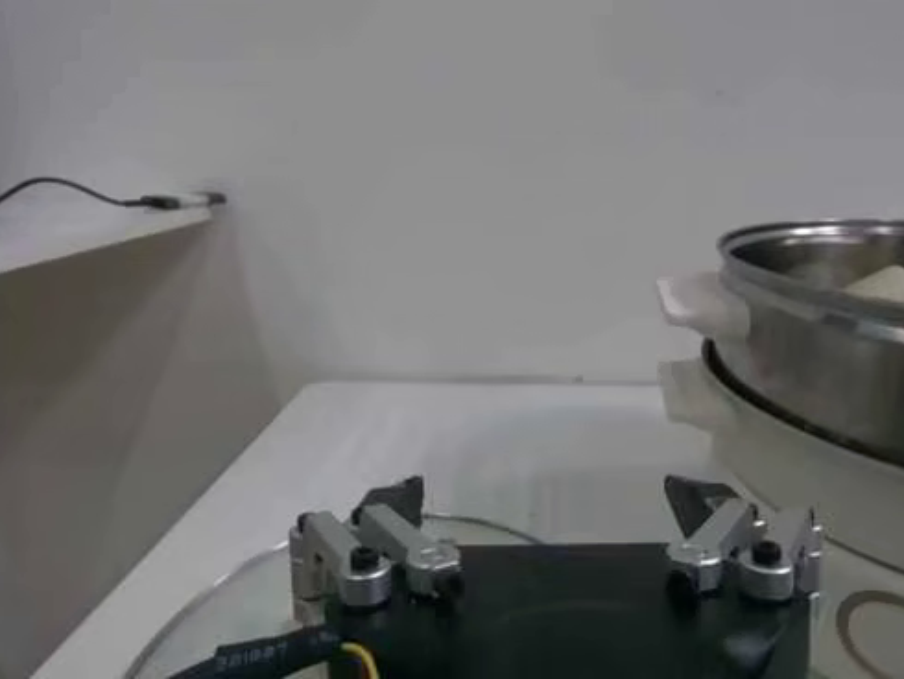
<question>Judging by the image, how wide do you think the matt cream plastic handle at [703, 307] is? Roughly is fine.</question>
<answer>The matt cream plastic handle at [703, 307]: about 4 cm.</answer>
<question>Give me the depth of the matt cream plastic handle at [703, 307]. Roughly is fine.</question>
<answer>Around 34 cm.</answer>
